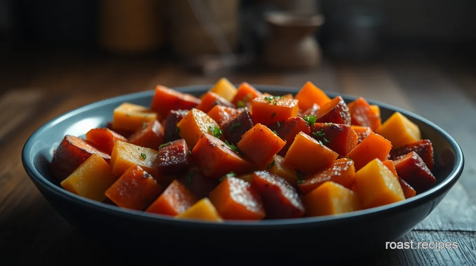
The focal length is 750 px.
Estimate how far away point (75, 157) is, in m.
0.47
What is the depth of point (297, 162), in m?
0.44
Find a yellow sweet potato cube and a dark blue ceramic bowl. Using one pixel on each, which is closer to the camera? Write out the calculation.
Yellow sweet potato cube: pixel (91, 179), depth ≈ 44.4 cm
Dark blue ceramic bowl: pixel (231, 235), depth ≈ 36.8 cm
Depths: 36.8 < 44.4
Answer: dark blue ceramic bowl
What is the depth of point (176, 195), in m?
0.41
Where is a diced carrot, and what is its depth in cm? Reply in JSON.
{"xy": [218, 158], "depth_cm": 42.6}
